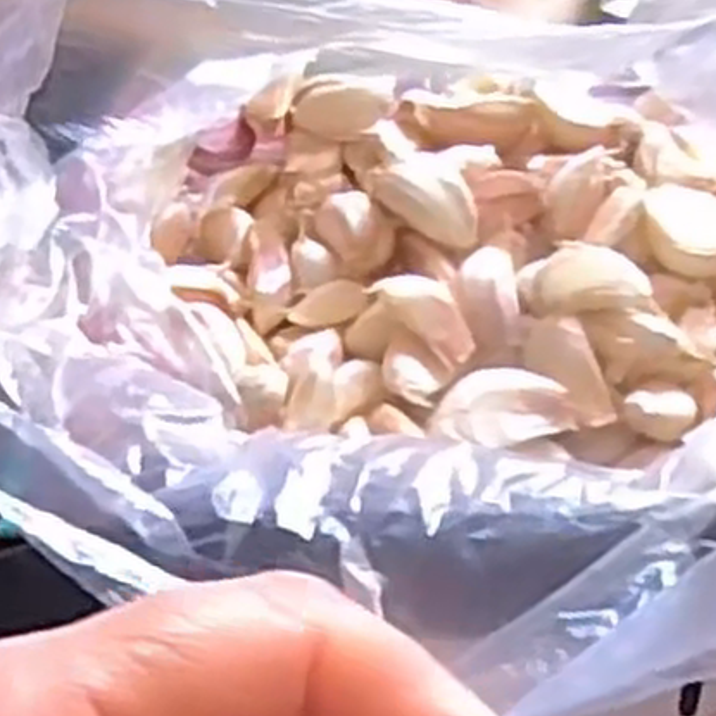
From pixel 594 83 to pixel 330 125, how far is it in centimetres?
8.1

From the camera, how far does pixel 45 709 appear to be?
0.137 m

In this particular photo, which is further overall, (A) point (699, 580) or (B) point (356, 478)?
(B) point (356, 478)

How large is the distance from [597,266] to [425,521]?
0.423 feet

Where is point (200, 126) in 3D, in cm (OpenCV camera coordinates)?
(-4.7, -6.9, 38.1)

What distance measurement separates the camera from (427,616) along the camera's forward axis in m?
0.233

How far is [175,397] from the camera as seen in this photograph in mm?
295

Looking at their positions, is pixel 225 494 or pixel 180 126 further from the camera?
pixel 180 126

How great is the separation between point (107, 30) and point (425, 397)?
0.144m

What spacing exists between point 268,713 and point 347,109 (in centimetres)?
26.4

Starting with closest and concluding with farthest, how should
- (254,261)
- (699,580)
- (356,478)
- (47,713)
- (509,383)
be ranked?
(47,713) < (699,580) < (356,478) < (509,383) < (254,261)

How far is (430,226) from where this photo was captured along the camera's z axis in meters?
0.353

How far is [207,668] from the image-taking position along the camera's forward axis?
14.4 centimetres

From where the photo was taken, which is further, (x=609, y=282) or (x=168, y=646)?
(x=609, y=282)

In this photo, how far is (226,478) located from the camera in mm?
249

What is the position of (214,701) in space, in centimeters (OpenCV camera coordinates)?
(-1.6, 3.7, 14.4)

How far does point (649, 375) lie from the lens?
340 millimetres

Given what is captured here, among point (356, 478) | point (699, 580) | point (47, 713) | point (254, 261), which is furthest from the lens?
point (254, 261)

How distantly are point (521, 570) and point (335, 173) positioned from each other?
0.179 m

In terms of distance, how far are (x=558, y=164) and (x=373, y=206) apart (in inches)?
2.14

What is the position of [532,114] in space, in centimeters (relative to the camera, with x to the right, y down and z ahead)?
(5.1, -7.2, 37.8)

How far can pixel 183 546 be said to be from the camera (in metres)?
0.236

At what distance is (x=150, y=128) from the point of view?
373mm
